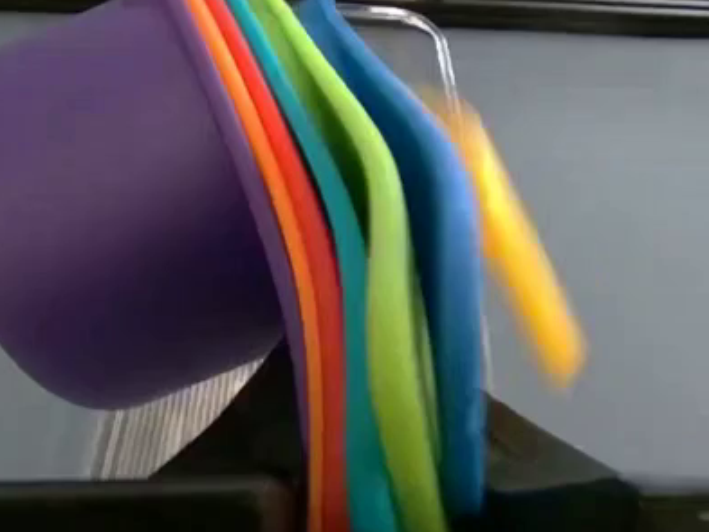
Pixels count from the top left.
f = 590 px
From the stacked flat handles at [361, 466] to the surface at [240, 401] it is 0.020 metres.
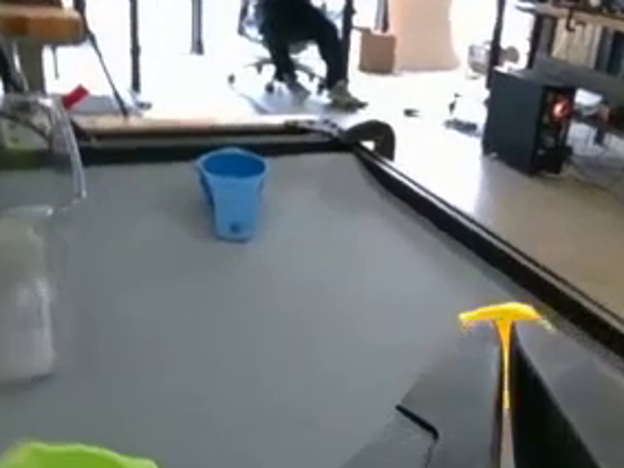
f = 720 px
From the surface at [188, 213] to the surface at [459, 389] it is 0.560 metres.
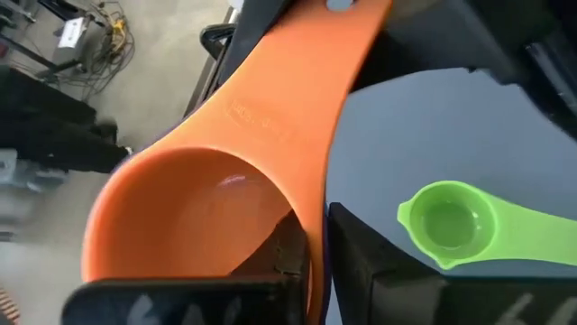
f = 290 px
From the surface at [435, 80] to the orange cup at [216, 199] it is 0.277 metres.
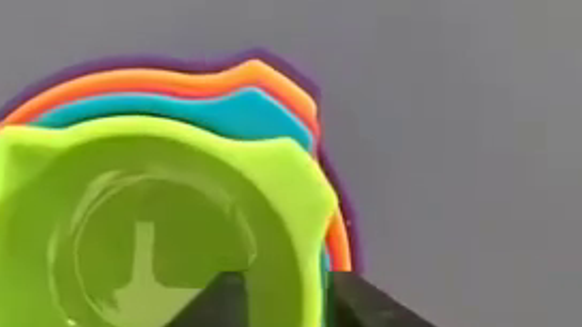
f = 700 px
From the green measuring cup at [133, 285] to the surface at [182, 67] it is 0.064 metres.
